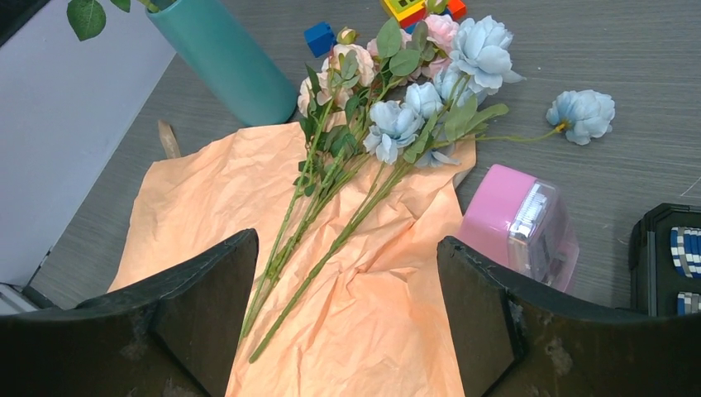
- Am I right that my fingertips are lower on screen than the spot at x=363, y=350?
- No
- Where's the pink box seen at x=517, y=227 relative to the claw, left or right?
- Right
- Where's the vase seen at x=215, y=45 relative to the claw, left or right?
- Left
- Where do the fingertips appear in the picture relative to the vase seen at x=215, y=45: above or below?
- Below
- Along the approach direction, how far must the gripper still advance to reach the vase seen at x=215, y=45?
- 331 mm
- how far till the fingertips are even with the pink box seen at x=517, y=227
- 22 mm
